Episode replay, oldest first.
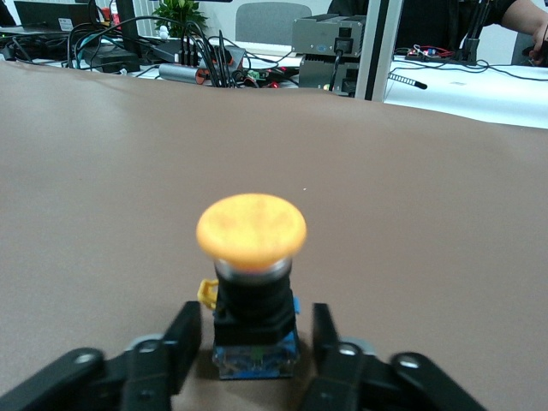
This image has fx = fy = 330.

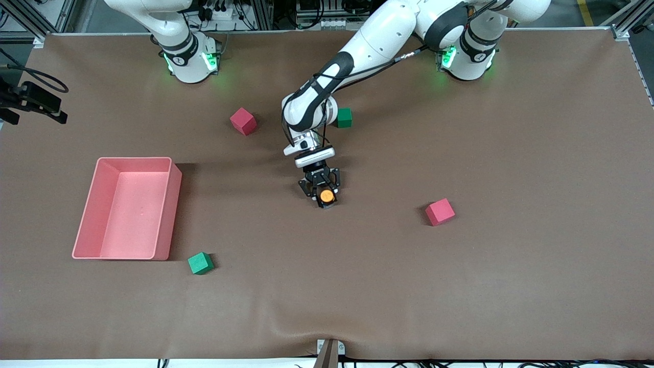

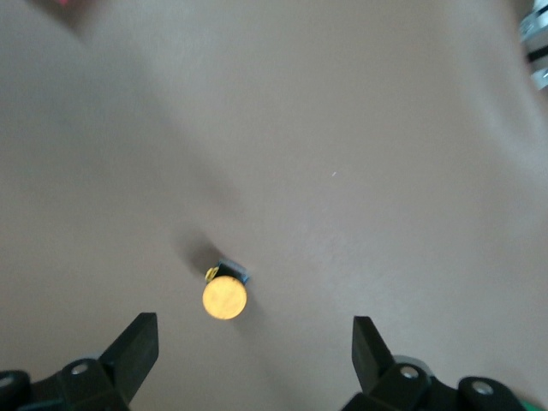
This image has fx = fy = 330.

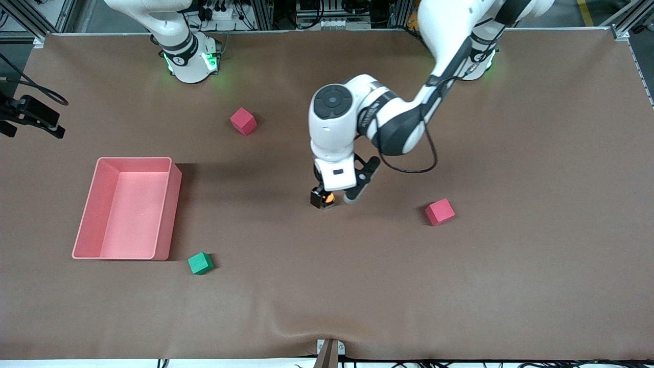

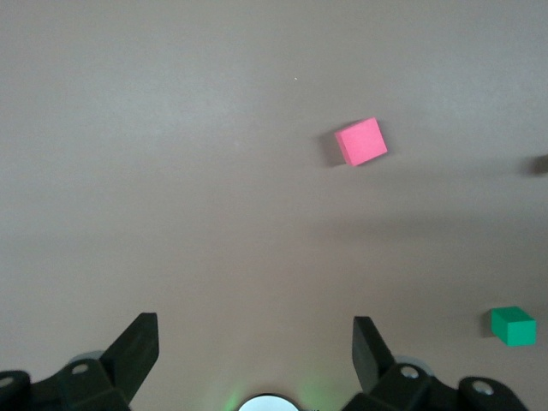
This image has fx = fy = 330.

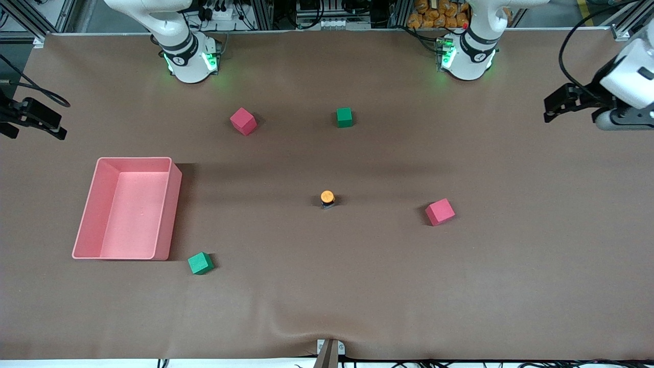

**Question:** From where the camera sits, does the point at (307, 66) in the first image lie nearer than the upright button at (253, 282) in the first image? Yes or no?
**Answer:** No.

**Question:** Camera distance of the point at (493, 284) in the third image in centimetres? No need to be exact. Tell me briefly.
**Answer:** Somewhere near 40 centimeters.

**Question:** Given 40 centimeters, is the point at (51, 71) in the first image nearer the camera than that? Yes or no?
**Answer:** No.

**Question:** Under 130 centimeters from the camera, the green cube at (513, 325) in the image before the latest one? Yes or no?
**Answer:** Yes.

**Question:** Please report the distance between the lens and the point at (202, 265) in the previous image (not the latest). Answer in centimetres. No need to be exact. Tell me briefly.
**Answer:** 64 centimeters or so.

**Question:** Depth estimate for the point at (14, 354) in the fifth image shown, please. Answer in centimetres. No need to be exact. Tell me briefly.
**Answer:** It's 70 centimeters away.

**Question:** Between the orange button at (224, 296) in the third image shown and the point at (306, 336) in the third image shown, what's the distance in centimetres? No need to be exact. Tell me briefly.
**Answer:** Around 14 centimeters, point to point.

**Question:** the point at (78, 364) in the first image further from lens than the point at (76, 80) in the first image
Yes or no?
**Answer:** No.

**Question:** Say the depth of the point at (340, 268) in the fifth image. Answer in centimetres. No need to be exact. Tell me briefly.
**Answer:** The depth is 63 centimeters.

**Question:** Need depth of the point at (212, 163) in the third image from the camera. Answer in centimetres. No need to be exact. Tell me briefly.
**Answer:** 35 centimeters, roughly.

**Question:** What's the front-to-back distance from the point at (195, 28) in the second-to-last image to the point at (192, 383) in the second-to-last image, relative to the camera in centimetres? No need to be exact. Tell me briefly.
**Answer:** 15 centimeters behind.

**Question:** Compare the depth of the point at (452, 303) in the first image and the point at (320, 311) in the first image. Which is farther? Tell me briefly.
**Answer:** It would be the point at (452, 303) in the first image.

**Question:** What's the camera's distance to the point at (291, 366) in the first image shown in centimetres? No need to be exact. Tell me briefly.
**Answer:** Roughly 14 centimeters.

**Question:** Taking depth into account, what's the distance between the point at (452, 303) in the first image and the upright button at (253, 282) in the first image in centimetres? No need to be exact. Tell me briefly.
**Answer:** 13 centimeters

